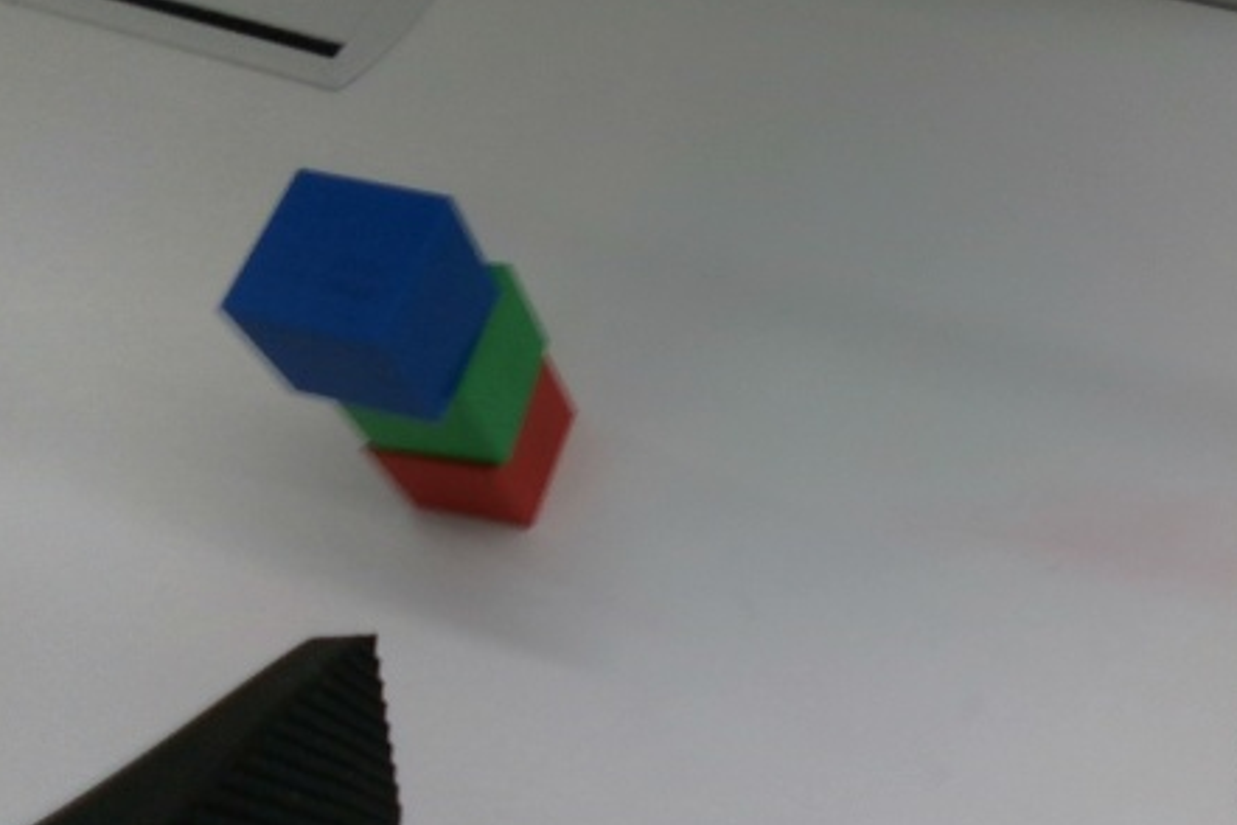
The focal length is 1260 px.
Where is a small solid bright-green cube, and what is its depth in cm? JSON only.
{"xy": [475, 436], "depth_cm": 41.8}
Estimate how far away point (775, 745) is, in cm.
42.0
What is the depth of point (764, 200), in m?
0.54
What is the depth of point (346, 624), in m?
0.46
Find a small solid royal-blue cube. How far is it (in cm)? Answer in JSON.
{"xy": [363, 296], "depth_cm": 35.8}
